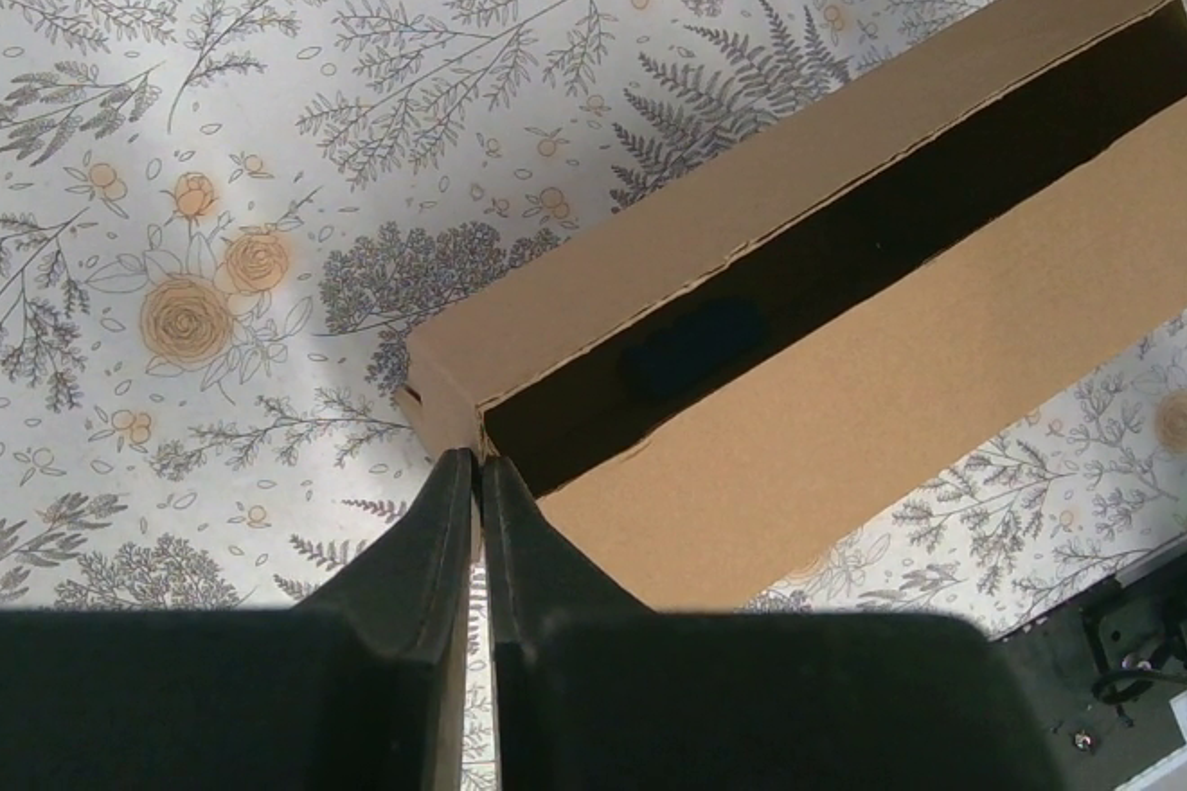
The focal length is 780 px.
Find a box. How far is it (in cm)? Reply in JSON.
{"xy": [783, 369], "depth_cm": 19.4}
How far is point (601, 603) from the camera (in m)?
0.081
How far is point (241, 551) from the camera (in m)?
0.353
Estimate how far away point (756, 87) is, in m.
0.394
